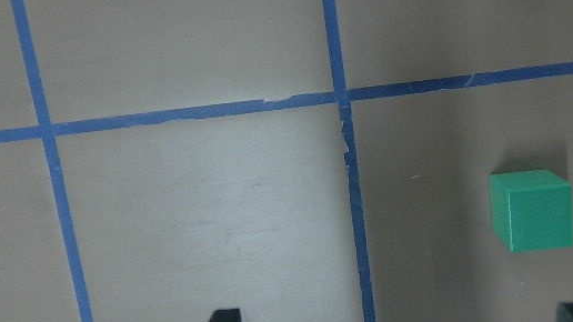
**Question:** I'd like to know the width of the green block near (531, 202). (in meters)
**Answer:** 0.062m.

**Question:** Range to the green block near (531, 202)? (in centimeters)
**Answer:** 38.2cm.

